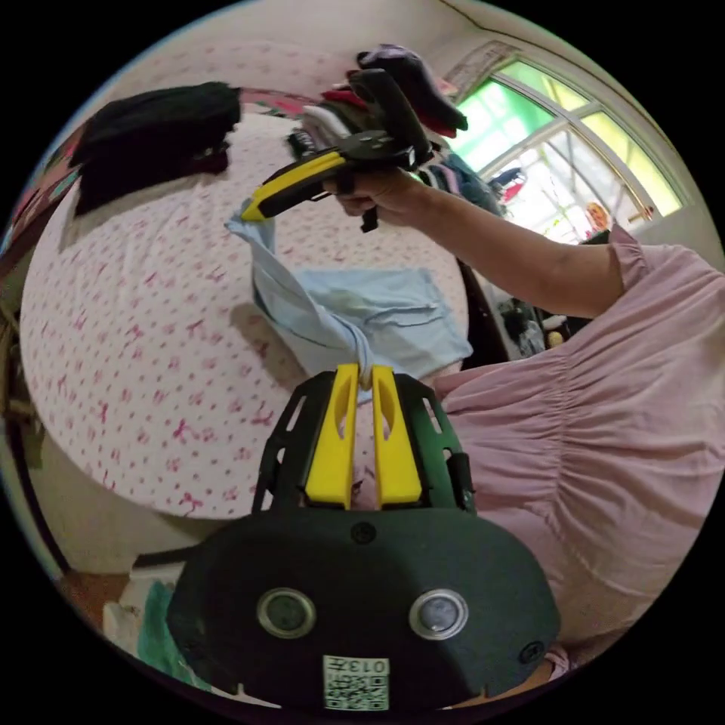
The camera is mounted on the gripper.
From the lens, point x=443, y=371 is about 42.7 centimetres away.
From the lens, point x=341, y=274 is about 34.2 centimetres away.
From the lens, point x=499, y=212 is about 61.9 centimetres away.
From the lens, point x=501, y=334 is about 62.9 centimetres away.
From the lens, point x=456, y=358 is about 45.9 centimetres away.
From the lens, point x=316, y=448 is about 7.4 centimetres away.
